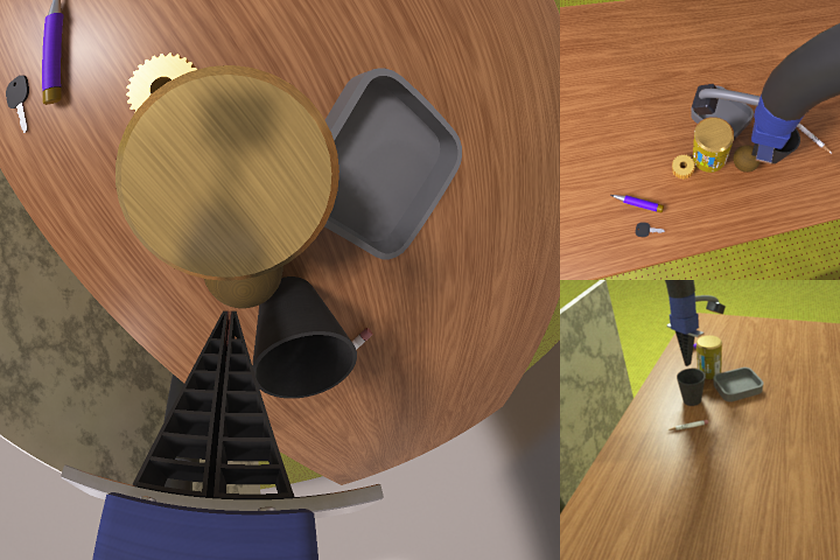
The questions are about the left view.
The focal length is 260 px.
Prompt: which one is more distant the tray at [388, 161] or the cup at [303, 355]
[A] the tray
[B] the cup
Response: [B] the cup

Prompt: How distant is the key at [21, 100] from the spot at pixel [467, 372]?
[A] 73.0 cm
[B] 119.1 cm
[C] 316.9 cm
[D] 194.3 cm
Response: [A] 73.0 cm

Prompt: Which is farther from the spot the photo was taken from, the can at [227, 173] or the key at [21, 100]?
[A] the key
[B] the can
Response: [A] the key

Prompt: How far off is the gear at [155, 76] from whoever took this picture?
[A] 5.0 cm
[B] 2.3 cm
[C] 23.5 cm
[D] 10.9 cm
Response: [D] 10.9 cm

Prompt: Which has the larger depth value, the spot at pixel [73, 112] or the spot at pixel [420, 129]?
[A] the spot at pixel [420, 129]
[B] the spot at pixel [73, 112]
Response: [A] the spot at pixel [420, 129]

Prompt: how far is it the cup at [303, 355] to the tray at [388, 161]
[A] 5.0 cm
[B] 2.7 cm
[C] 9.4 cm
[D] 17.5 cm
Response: [D] 17.5 cm

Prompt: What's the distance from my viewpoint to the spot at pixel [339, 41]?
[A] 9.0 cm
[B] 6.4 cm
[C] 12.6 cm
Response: [C] 12.6 cm

